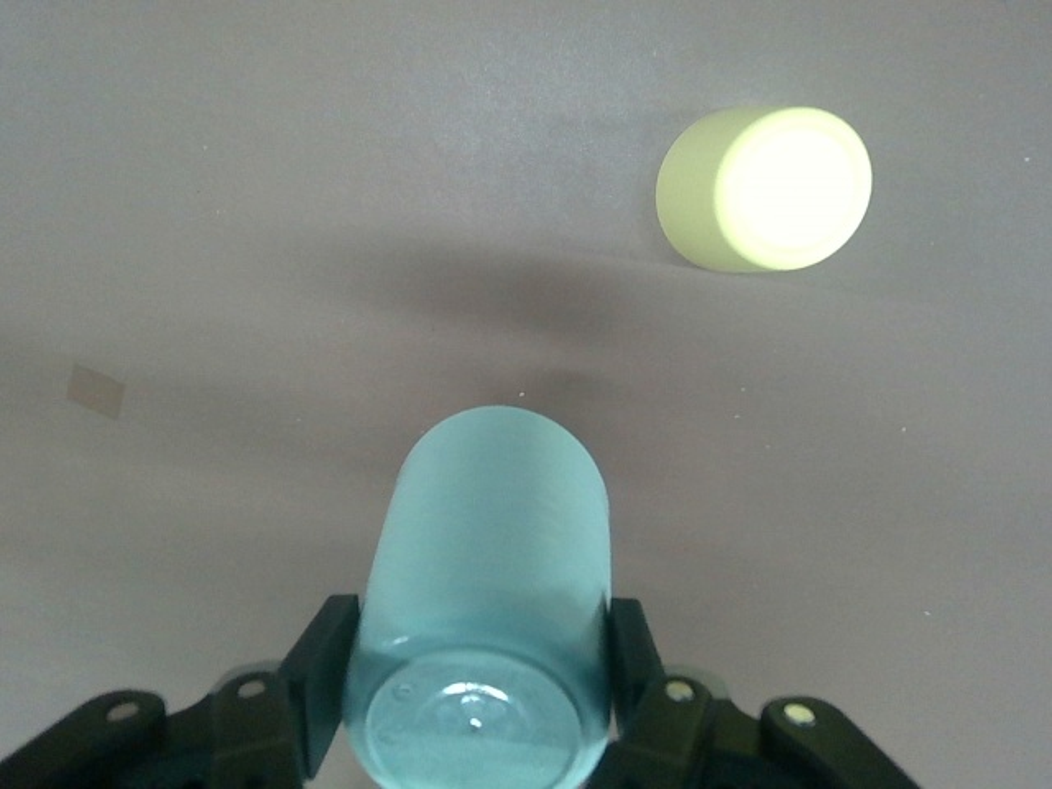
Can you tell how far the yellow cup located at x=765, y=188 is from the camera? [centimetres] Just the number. 22.7
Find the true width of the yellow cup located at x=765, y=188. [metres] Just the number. 0.058
